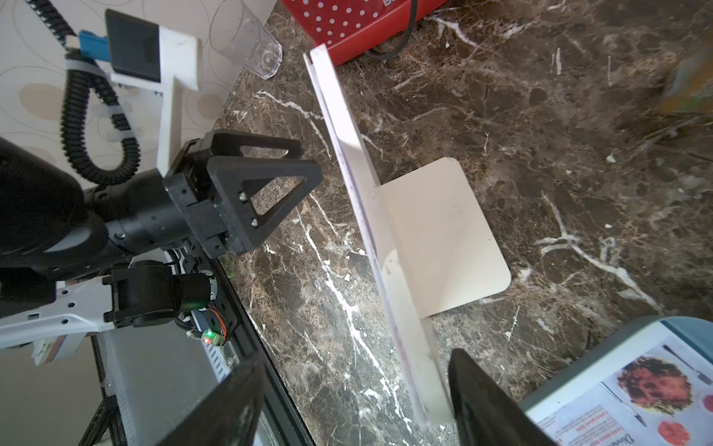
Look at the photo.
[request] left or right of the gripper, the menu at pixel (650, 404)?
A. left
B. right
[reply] B
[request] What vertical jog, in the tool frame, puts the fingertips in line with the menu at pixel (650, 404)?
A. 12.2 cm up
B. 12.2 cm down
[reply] B
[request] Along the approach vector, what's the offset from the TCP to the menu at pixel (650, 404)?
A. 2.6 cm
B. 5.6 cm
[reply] B
